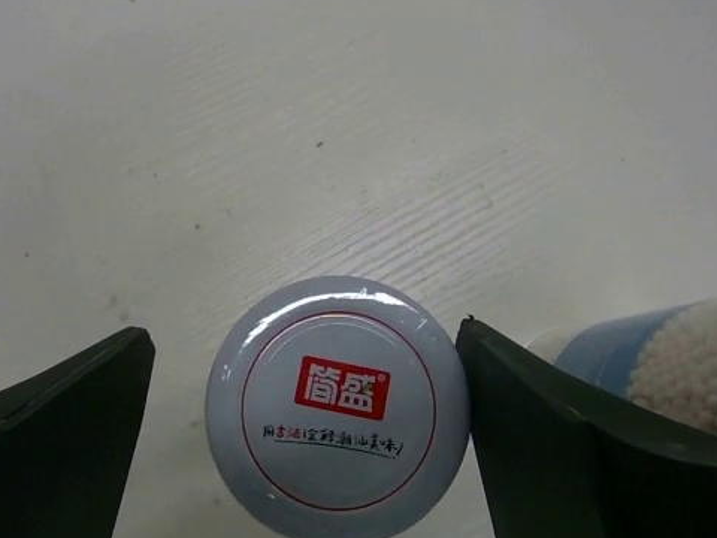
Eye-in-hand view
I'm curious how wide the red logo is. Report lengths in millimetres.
~11 millimetres
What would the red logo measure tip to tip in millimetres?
~20 millimetres
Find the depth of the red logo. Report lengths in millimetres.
~135 millimetres
